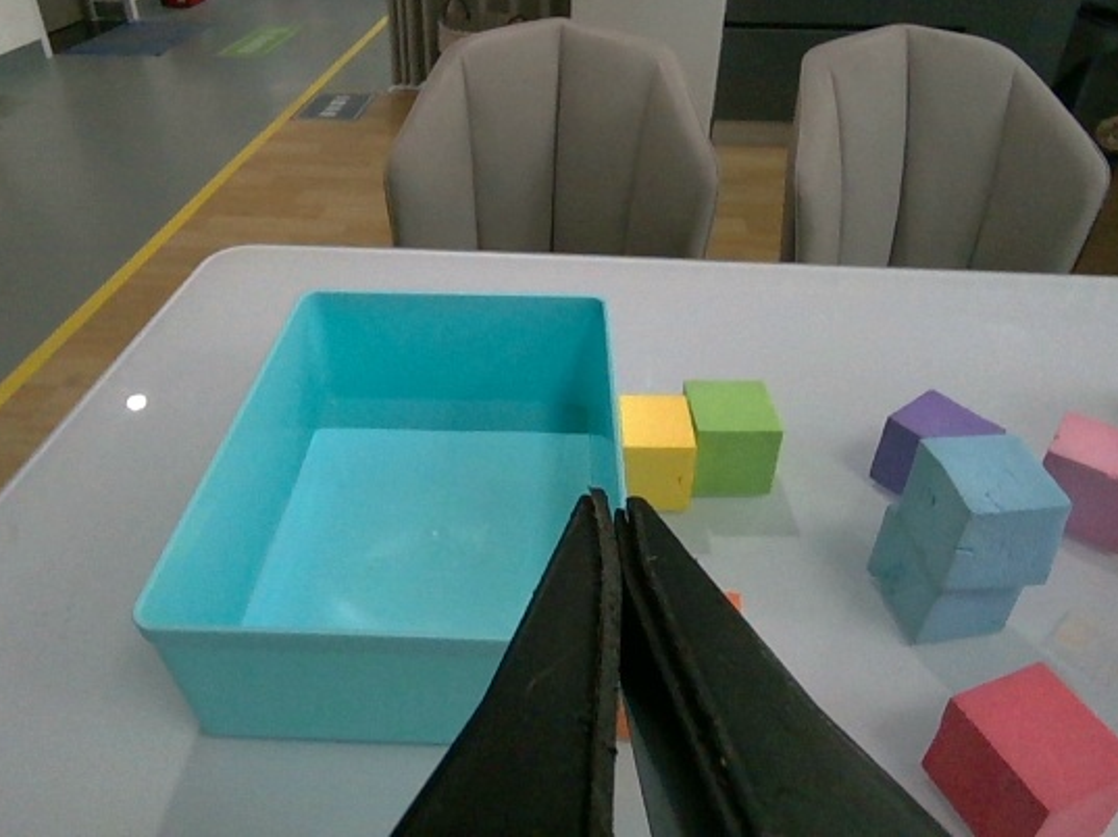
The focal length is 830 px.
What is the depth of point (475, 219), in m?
1.146
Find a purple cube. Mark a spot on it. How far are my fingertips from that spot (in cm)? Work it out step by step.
Where the fingertips would meet: at (605, 523), depth ≈ 10.2 cm
Purple cube: at (933, 415), depth ≈ 58.1 cm
Forward = object depth - fingertip depth = 58.1 - 10.2 = 47.9 cm
Right of the fingertips ≈ 27.3 cm
Down from the fingertips ≈ 2.6 cm
Straight-line distance = sqrt(forward^2 + right^2 + down^2) = sqrt(47.9^2 + 27.3^2 + 2.6^2) = 55.2 cm
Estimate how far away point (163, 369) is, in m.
0.732
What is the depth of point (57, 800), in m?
0.409
